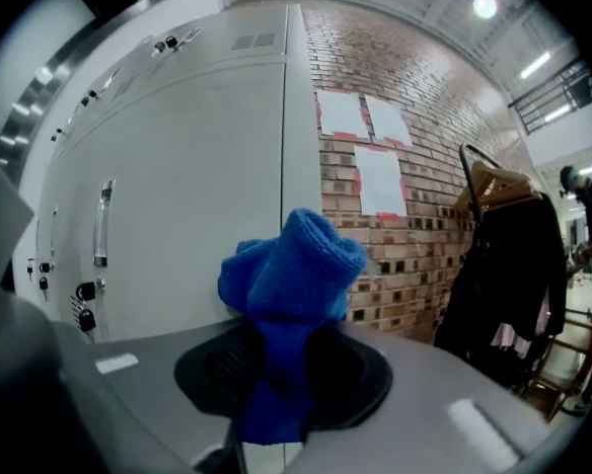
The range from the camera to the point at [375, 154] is fifty-eight centimetres.
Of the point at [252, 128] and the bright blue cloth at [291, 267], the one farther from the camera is the point at [252, 128].
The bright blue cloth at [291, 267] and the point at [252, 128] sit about thirteen centimetres from each other.
